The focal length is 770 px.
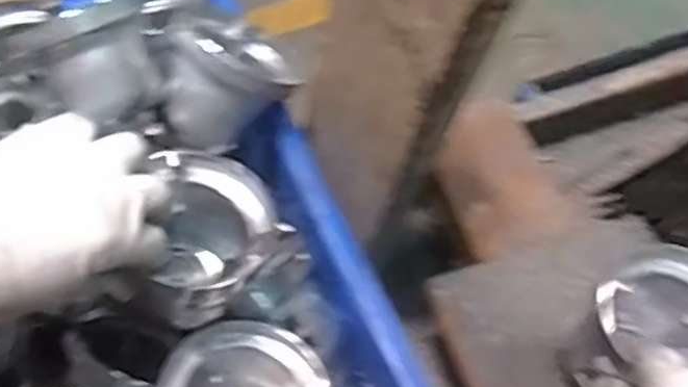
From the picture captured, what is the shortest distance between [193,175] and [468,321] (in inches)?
8.02

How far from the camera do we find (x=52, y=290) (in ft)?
1.08

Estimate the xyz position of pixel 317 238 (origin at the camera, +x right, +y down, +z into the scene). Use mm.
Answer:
(-19, 30, 503)

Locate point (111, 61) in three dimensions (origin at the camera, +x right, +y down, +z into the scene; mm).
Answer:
(-148, -84, 477)

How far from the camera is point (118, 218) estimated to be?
0.34 metres

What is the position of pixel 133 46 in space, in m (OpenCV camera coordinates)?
(-0.135, -0.094, 0.482)

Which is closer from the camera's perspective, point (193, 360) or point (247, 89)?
point (193, 360)

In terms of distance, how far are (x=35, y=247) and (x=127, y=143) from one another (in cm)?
7.1

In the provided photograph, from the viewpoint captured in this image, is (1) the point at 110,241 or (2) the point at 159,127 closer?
(1) the point at 110,241

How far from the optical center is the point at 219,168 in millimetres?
455

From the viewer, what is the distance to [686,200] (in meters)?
0.55

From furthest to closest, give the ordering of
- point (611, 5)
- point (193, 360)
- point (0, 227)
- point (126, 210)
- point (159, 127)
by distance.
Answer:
point (611, 5)
point (159, 127)
point (193, 360)
point (126, 210)
point (0, 227)

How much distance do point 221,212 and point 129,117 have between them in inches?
3.51

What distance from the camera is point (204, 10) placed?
534 mm

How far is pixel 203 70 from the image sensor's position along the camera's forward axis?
50.1 centimetres

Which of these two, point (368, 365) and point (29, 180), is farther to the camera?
point (368, 365)

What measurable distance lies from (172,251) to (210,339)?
60 millimetres

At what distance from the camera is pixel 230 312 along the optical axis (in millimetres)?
456

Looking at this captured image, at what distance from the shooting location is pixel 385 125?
16.79 inches

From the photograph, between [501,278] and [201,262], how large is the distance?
0.647ft

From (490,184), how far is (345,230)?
0.13 meters

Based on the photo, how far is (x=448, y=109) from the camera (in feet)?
1.26

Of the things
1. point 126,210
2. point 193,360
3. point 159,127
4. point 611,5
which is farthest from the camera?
point 611,5
